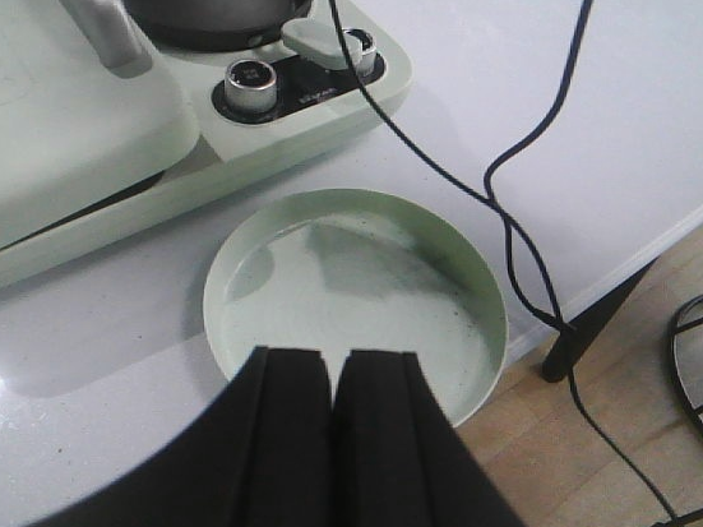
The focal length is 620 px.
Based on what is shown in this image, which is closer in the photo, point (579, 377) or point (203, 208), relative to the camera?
point (203, 208)

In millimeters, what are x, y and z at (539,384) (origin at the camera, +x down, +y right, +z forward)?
(246, 381, 1292)

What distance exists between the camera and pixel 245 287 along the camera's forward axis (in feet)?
1.292

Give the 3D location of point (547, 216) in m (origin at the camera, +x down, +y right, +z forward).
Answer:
(-0.036, 0.148, 0.477)

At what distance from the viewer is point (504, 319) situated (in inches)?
15.33

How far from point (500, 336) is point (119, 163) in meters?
0.242

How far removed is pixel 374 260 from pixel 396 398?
0.326 m

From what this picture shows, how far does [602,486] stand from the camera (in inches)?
46.92

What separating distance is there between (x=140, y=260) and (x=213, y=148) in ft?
0.285

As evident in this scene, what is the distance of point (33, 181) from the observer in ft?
1.010

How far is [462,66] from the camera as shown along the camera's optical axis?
0.566 meters

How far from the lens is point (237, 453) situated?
80 millimetres

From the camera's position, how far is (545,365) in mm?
1279

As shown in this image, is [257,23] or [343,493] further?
[257,23]

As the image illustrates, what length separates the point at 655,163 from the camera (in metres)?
0.527

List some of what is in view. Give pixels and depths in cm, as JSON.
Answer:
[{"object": "dark control strip", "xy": [297, 93], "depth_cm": 42.6}]

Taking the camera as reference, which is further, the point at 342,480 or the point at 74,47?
the point at 74,47

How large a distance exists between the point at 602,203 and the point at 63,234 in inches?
15.17
